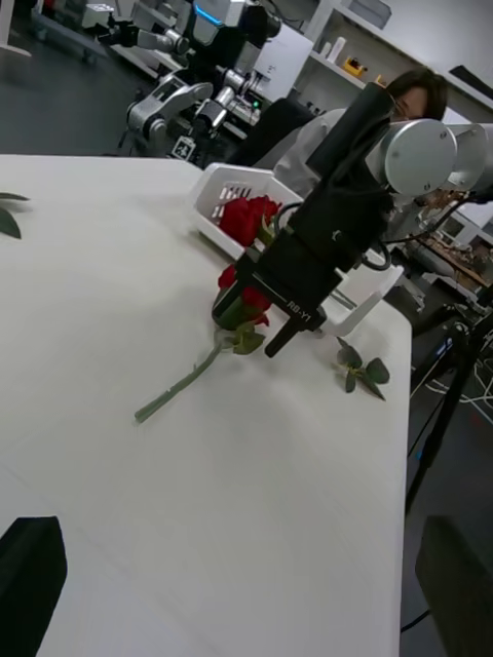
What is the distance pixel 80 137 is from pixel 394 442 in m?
3.194

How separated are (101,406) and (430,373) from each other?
0.994 meters

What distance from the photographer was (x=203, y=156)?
79.78 inches

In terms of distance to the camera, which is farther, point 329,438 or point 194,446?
point 329,438

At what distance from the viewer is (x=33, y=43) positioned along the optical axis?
13.715 ft

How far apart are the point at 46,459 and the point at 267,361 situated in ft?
0.999

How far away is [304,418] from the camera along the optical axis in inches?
19.00

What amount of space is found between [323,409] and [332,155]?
30.1 centimetres

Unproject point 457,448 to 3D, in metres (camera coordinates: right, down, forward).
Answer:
(1.217, 0.682, 2.281)

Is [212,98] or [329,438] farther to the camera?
[212,98]

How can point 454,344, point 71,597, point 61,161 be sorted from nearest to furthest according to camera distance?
point 71,597 → point 61,161 → point 454,344

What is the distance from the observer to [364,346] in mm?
735

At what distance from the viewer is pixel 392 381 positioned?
2.247ft

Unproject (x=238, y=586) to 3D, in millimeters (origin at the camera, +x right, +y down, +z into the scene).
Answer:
(-4, 189, 292)

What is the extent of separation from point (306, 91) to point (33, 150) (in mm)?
4007

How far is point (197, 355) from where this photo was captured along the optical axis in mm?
471

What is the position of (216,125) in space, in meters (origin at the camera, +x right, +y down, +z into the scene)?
(-0.134, -0.975, 1.920)

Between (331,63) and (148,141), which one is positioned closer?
(148,141)

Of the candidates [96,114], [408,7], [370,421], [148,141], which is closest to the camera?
[370,421]

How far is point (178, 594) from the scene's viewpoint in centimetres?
26.7

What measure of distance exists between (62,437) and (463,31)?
19.507 feet

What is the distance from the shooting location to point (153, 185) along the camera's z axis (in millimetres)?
810

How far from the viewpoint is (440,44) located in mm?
4524
